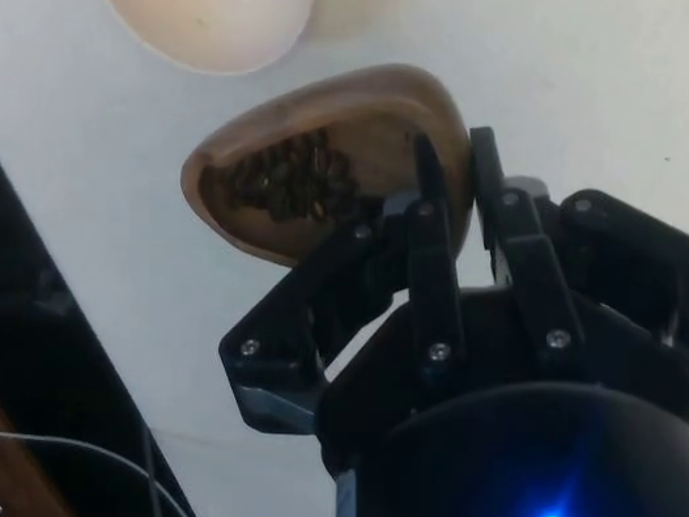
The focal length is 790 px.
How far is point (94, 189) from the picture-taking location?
604 millimetres

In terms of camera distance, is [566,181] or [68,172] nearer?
[566,181]

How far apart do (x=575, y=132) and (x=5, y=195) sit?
1.472 feet

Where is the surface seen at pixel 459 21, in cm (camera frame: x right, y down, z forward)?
(6.7, -13.7, 46.4)

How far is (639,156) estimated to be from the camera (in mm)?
499

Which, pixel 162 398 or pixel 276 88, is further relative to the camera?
pixel 162 398

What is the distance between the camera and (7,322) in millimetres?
797

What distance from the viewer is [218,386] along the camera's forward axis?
0.733m

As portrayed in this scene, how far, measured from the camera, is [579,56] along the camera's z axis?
0.464 meters

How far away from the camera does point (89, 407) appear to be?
2.821 feet

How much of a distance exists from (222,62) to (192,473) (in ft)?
1.705

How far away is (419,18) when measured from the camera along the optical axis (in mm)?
468

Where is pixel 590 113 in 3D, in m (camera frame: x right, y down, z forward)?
(0.150, -0.088, 0.486)

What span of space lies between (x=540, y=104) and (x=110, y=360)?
1.513 feet

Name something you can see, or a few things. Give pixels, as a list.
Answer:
- cup (319,161)

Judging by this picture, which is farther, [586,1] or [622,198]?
[622,198]

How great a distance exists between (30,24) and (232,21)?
147 mm

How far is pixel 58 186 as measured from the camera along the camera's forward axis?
23.97 inches
